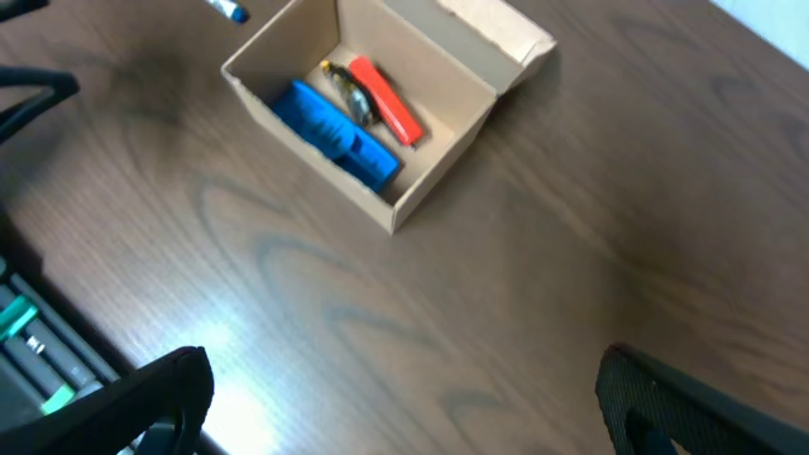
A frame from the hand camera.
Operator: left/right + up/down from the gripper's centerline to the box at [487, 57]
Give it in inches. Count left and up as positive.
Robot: [-3.5, 2.1]
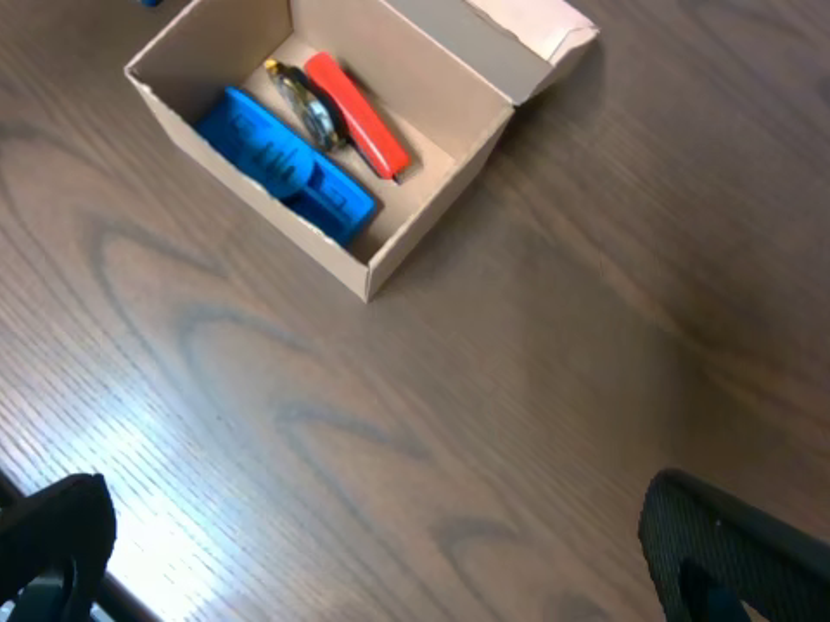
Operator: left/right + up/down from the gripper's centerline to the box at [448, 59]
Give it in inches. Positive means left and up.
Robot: [-1.7, 2.7]
